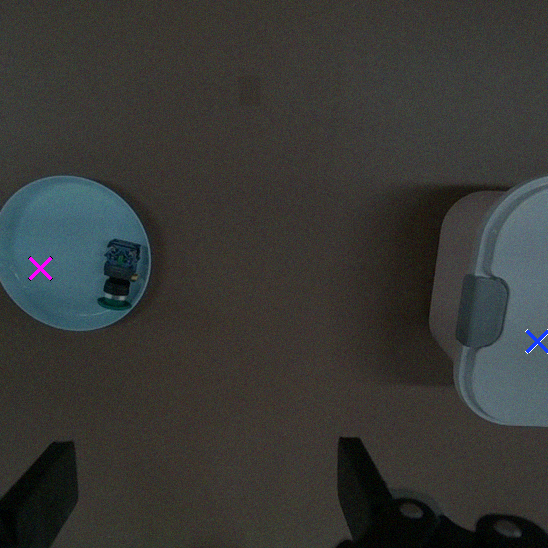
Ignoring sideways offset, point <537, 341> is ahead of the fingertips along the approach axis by 0.232 metres.
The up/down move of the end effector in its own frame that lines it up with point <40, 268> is 0.042 metres up.
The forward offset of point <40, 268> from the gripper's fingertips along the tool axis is 0.376 metres.
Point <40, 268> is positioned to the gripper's left.
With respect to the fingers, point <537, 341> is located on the right.
